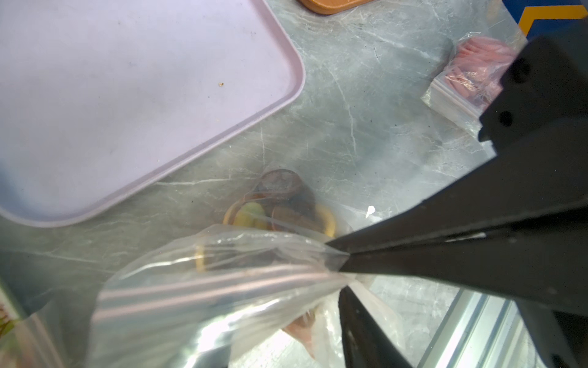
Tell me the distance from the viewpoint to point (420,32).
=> about 27.1 centimeters
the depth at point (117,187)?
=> about 13.5 centimeters
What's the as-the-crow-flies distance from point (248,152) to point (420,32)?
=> about 28.1 centimeters
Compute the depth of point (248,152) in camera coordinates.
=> about 16.7 centimeters
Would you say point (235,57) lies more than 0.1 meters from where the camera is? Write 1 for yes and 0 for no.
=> 1
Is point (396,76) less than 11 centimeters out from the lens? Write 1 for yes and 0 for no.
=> 0
